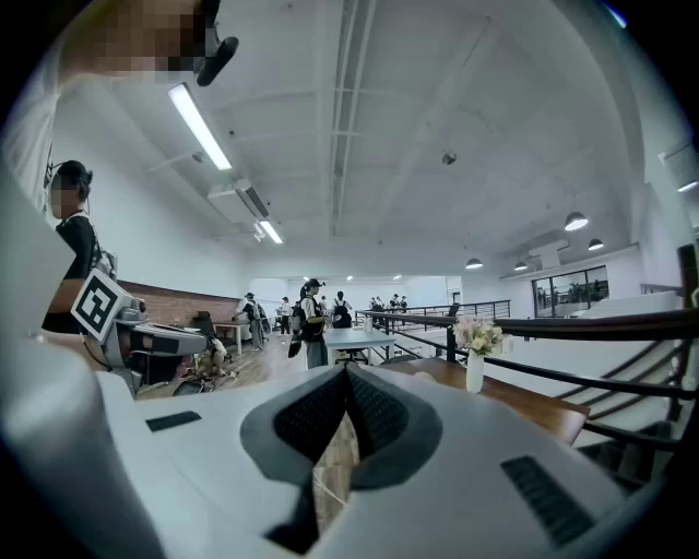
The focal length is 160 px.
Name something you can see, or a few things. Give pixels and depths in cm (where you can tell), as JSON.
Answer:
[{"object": "wooden counter", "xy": [531, 403]}, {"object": "flower vase", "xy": [474, 370], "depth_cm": 54.5}]

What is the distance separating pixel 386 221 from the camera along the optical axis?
13.686ft

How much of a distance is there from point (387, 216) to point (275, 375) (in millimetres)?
4225

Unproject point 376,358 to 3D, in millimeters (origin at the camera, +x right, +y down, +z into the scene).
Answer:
(512, 1412, 2835)

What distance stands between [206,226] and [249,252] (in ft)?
5.751

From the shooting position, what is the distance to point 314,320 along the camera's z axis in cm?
204.1

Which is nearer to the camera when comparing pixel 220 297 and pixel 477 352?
pixel 477 352

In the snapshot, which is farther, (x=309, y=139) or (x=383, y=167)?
(x=383, y=167)

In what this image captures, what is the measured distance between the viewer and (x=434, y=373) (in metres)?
0.806

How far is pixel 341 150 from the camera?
211.4cm

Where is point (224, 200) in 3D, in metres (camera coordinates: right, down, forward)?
(-1.958, -1.287, 2.097)

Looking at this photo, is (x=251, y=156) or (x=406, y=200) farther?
(x=406, y=200)

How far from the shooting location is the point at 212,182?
2.178 meters

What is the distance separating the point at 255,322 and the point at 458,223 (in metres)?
6.404

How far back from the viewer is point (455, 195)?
3.076 metres

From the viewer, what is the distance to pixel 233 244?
4260 mm

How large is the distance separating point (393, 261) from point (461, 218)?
228.9cm

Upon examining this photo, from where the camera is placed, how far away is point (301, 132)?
178.5 cm
